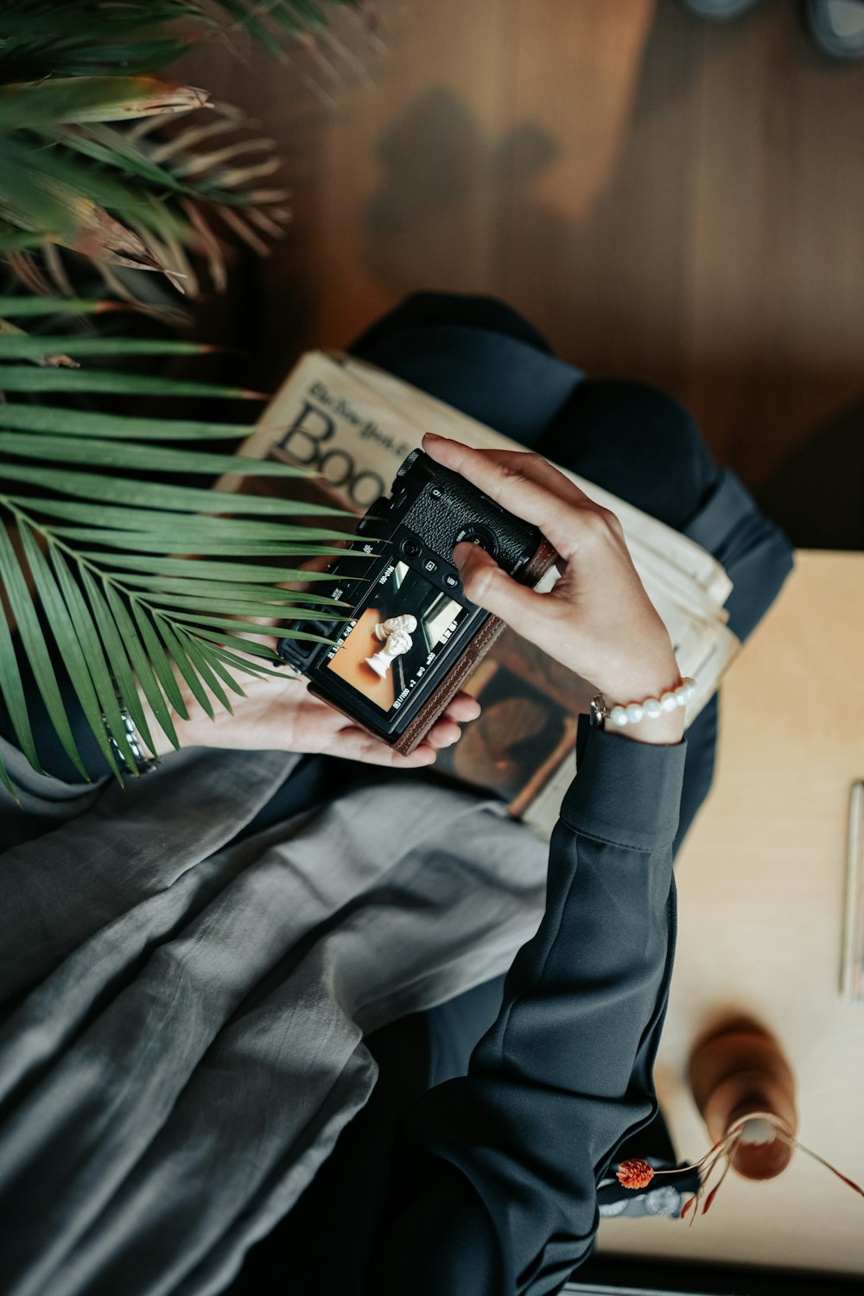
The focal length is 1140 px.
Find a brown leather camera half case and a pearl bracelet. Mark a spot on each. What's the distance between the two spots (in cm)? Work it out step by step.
Brown leather camera half case: pixel (462, 663), depth ~ 55.5 cm
Pearl bracelet: pixel (643, 707), depth ~ 52.5 cm
Difference in the image plane ~ 8.4 cm
Depth difference = 55.5 - 52.5 = 3.0 cm
Straight-line distance = sqrt(difference in the image plane**2 + depth difference**2) = sqrt(8.4**2 + 3.0**2) = 8.9 cm
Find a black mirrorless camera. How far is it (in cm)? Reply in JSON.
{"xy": [412, 603], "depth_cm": 54.9}
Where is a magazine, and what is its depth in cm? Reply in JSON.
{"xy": [513, 674], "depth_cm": 69.1}
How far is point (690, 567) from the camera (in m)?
0.69
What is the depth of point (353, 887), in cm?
64.4
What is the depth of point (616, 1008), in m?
0.53
